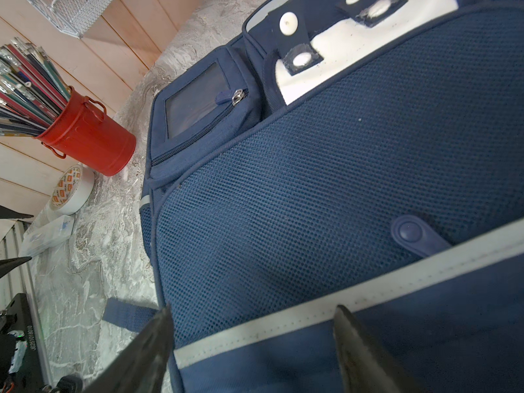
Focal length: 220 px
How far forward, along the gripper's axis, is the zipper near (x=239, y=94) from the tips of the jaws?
14.1 cm

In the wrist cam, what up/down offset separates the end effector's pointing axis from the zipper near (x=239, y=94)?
up by 7.2 cm

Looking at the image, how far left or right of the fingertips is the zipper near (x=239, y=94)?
left by 0.8 cm

